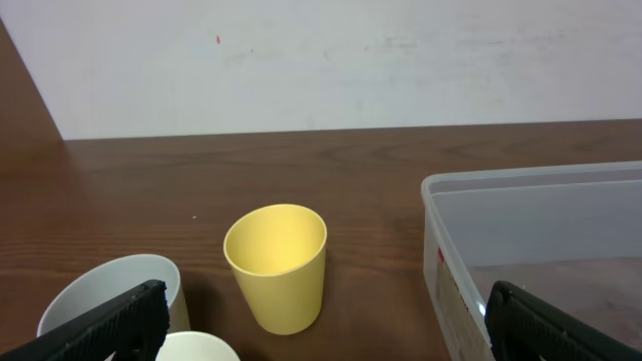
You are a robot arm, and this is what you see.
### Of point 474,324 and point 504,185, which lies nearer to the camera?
Point 474,324.

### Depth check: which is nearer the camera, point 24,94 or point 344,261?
Point 344,261.

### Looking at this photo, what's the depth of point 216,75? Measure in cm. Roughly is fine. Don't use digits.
Fifty-six centimetres.

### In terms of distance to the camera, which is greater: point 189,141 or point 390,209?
Point 189,141.

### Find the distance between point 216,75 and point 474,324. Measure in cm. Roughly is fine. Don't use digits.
Fifty-three centimetres.

